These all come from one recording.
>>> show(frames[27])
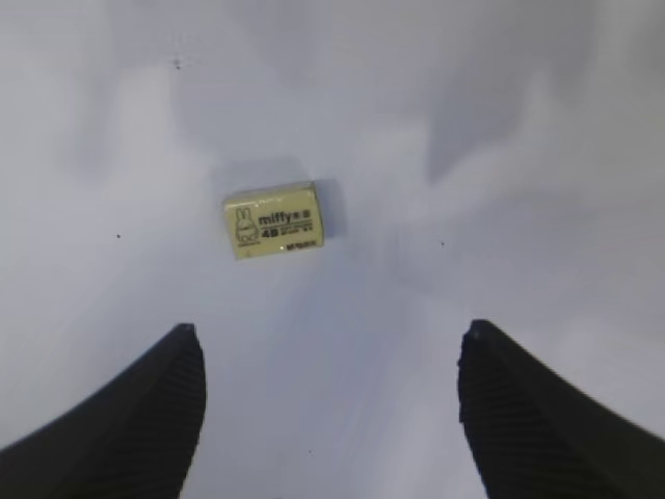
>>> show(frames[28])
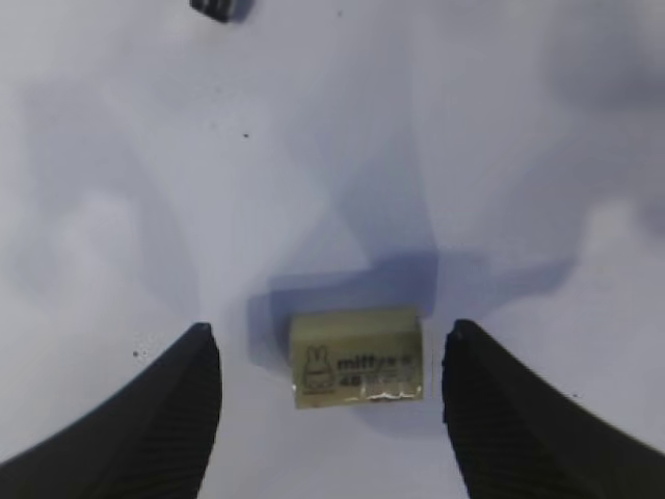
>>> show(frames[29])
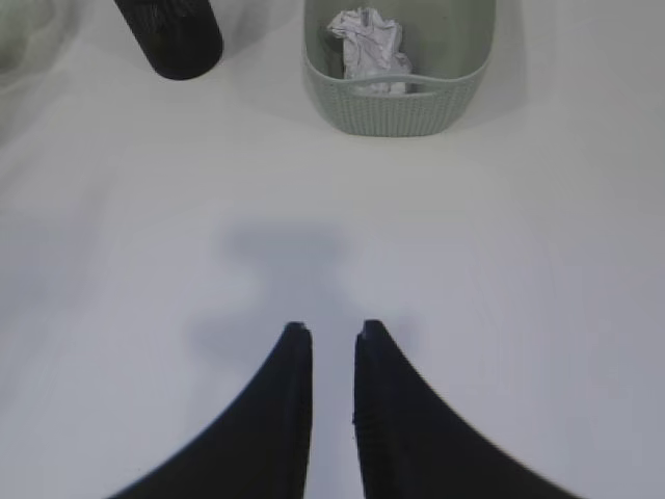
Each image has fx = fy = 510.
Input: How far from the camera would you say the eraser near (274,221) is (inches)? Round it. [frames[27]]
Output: I'd say 7 inches.
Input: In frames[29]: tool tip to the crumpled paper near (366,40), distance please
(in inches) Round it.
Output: That's about 15 inches.
